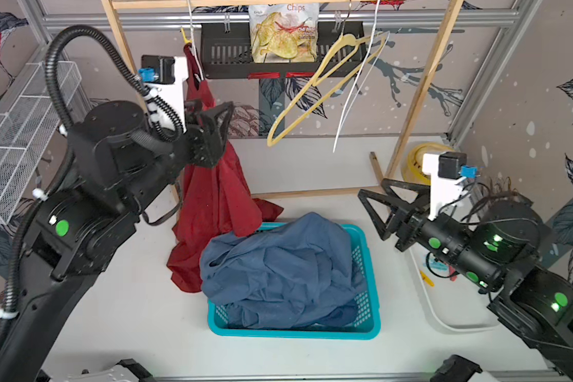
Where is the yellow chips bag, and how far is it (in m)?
(279, 32), 0.870 m
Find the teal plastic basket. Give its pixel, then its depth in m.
(366, 325), 0.793 m
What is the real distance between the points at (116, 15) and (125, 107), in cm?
34.3
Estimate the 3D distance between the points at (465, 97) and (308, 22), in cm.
61.3
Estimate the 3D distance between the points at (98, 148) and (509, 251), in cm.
45.5
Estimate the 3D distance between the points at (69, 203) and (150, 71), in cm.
16.5
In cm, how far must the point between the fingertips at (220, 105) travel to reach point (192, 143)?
10.2
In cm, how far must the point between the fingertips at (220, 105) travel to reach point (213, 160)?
11.1
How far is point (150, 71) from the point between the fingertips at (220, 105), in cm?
14.5
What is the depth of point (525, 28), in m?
0.948
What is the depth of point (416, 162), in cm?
112.8
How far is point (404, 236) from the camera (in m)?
0.518
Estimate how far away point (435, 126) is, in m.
1.240
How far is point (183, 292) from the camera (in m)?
0.904
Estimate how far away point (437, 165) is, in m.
0.499
